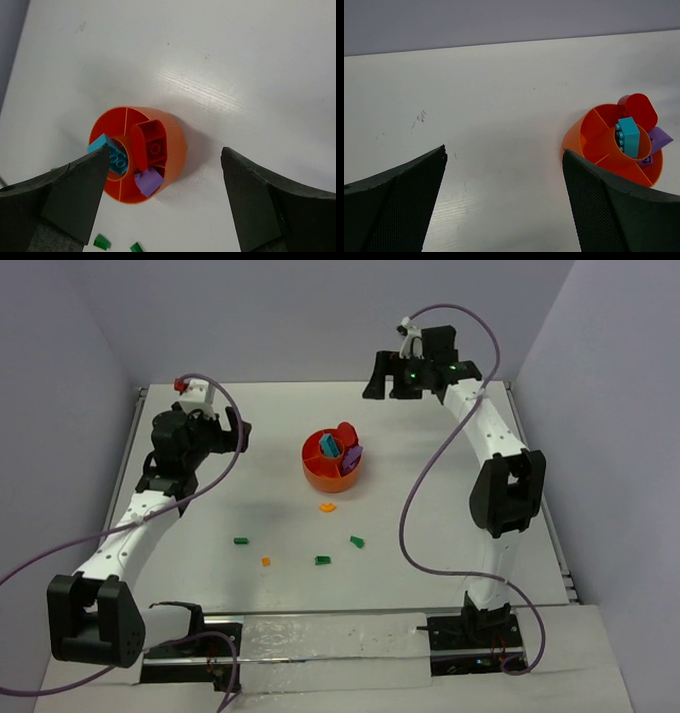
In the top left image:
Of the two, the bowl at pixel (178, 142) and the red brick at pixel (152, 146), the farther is the bowl.
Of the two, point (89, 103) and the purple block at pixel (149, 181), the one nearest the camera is the purple block at pixel (149, 181).
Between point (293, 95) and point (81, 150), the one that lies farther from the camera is point (81, 150).
